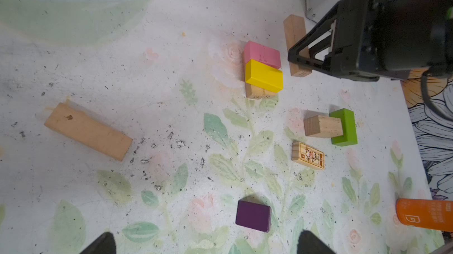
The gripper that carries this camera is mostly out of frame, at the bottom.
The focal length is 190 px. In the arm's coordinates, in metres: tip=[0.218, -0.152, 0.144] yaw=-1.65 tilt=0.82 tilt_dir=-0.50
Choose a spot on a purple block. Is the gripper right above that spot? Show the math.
Purple block: pixel (252, 213)
Going straight down, the gripper lands at: (158, 215)
Gap right in the image ≈ 0.118 m
Gap up in the image ≈ -0.002 m
Image right, in the arm's axes = (cos(yaw), sin(yaw)) = (cos(-1.65), sin(-1.65)) = (-0.079, -0.997)
Image up, in the arm's axes = (-sin(yaw), cos(yaw)) = (0.997, -0.079)
Move = gap right × image right + gap up × image up = 0.118 × (-0.079, -0.997) + (-0.002) × (0.997, -0.079) = (-0.011, -0.117) m
Target = tip + move = (0.218, -0.152) + (-0.011, -0.117) = (0.207, -0.269) m
Distance to move = √((-0.011)² + (-0.117)²) = 0.118 m
Lined up (within 0.02 m)? 0.118 ≥ 0.02, so no
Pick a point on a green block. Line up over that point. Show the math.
Green block: pixel (349, 138)
Going straight down, the gripper lands at: (158, 215)
Gap right in the image ≈ 0.326 m
Gap up in the image ≈ 0.106 m
Image right, in the arm's axes = (cos(yaw), sin(yaw)) = (cos(-1.65), sin(-1.65)) = (-0.079, -0.997)
Image up, in the arm's axes = (-sin(yaw), cos(yaw)) = (0.997, -0.079)
Move = gap right × image right + gap up × image up = 0.326 × (-0.079, -0.997) + 0.106 × (0.997, -0.079) = (0.080, -0.333) m
Target = tip + move = (0.218, -0.152) + (0.080, -0.333) = (0.298, -0.485) m
Distance to move = √(0.080² + (-0.333)²) = 0.342 m
Lined up before moving (within 0.02 m)? 0.342 ≥ 0.02, so no
